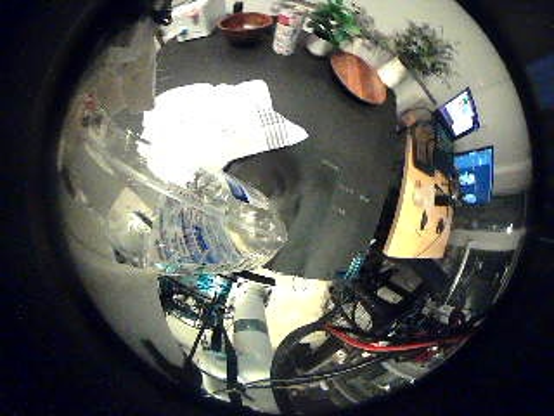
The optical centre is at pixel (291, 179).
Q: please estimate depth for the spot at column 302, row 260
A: 31.0 cm
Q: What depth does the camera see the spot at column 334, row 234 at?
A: 33.9 cm
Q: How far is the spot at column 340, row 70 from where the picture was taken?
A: 36.3 cm
